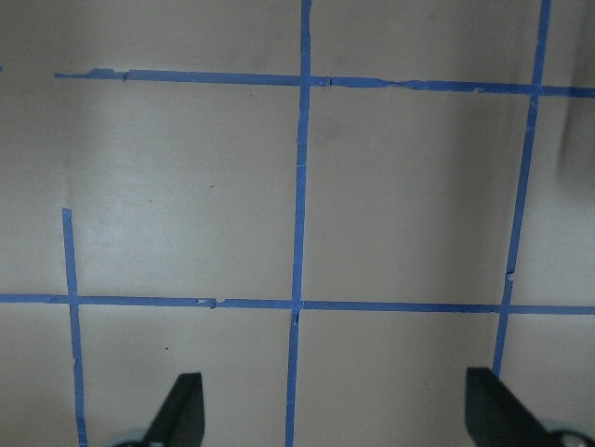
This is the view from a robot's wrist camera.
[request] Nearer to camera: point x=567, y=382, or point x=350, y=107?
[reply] Point x=350, y=107 is the nearer one.
